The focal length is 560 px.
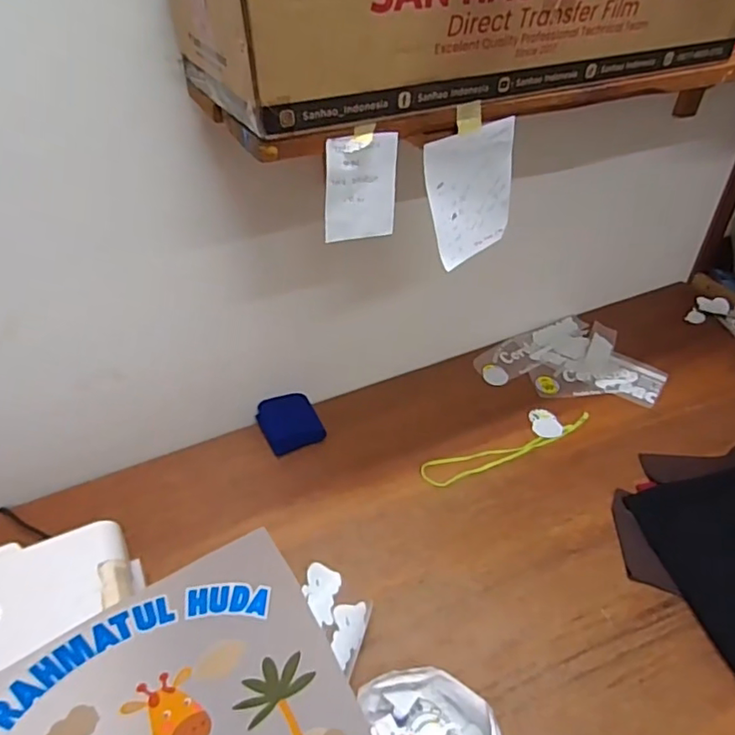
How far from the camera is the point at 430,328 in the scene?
1281 millimetres

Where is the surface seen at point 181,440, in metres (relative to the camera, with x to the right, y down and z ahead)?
(-0.368, 0.146, 1.119)

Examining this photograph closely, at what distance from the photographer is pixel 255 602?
259 millimetres

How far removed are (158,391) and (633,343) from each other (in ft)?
3.497

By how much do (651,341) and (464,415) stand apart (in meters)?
0.533

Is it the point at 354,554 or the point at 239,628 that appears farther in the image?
the point at 354,554

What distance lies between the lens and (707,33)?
674mm

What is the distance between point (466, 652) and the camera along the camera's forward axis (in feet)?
2.652

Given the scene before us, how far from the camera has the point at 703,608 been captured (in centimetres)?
85.3

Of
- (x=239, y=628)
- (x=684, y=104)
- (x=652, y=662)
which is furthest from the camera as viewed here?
(x=684, y=104)

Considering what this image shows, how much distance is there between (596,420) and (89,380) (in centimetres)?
98.4

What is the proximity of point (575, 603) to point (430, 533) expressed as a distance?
0.245 m

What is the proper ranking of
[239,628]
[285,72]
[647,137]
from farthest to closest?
[647,137] → [285,72] → [239,628]

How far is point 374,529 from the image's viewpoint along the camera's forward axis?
0.972 metres

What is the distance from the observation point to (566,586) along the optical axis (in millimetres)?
892

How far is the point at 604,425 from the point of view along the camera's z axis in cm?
115.7

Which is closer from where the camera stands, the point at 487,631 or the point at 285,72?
the point at 285,72

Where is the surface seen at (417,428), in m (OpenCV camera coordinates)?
(0.101, 0.124, 1.147)

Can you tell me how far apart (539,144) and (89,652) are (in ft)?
4.260

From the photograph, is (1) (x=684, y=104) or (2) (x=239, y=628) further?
(1) (x=684, y=104)

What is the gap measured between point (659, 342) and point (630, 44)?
86.6 centimetres

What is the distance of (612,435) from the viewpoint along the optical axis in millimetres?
1137

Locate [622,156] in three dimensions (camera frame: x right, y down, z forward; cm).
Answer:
(59.2, -49.0, 131.3)
